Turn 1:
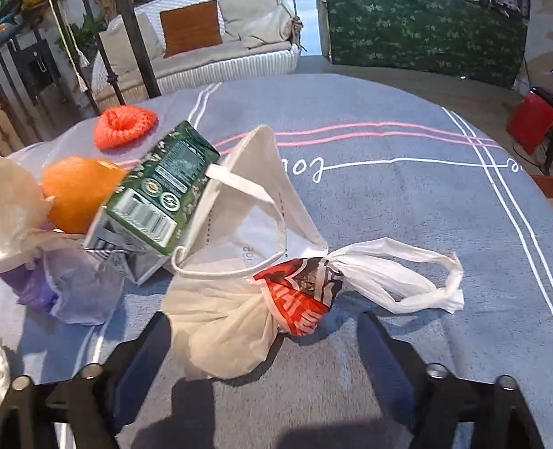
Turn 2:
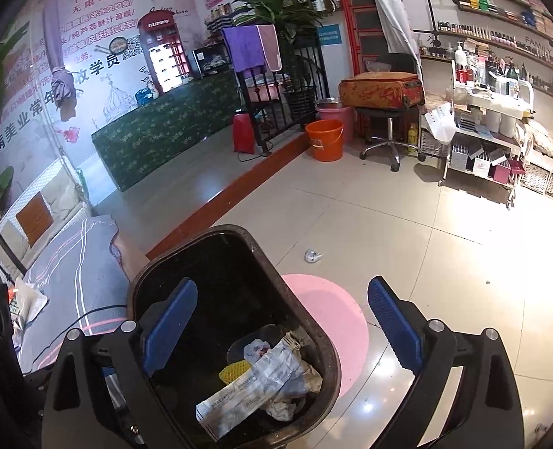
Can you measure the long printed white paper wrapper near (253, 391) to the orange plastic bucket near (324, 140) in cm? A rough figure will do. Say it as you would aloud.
one hundred fifty-two centimetres
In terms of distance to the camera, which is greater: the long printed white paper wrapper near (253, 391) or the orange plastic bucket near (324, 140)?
the orange plastic bucket
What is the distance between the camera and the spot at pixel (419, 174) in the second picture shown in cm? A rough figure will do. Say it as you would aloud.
one hundred twenty-two centimetres
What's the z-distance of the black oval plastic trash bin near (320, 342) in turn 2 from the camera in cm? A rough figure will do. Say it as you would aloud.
sixteen centimetres
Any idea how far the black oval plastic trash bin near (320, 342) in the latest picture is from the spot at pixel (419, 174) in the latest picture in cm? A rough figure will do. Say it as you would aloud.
one hundred forty-four centimetres
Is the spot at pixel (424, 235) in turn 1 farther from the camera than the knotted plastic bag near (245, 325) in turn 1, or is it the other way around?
the spot at pixel (424, 235) in turn 1
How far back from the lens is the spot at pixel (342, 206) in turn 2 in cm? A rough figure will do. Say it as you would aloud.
one hundred eighteen centimetres
